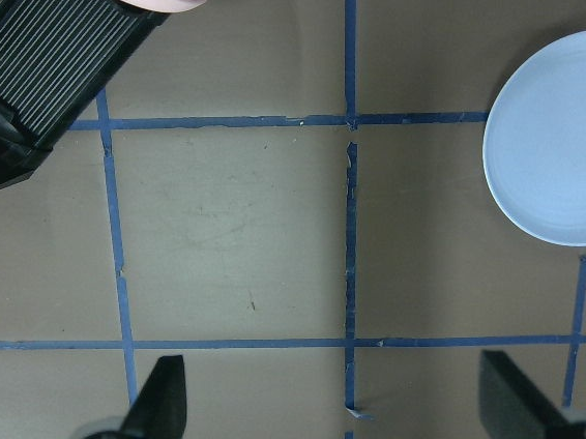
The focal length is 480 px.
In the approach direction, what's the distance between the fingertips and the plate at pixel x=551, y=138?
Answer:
The plate at pixel x=551, y=138: 31.3 cm.
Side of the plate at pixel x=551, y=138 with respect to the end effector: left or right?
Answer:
My answer: right.
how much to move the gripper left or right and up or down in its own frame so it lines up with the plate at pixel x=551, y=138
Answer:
It's 23.6 cm right and 7.5 cm up.
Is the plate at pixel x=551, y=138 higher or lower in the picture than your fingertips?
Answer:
In the picture, the plate at pixel x=551, y=138 appears higher than the fingertips.
